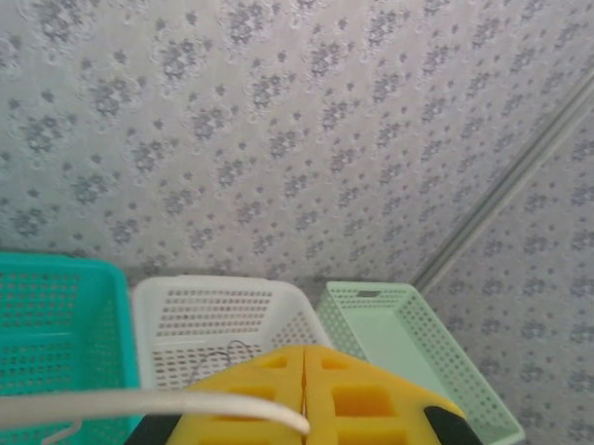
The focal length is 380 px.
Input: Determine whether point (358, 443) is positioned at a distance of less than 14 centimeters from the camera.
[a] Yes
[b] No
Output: [a]
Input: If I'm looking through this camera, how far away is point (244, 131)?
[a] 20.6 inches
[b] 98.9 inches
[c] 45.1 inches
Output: [a]
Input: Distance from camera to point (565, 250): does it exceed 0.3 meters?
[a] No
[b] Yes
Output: [b]
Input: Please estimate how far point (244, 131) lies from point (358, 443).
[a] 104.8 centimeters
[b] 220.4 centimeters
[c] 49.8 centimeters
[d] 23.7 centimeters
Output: [c]
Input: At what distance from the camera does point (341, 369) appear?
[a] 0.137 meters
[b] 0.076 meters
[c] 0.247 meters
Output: [b]
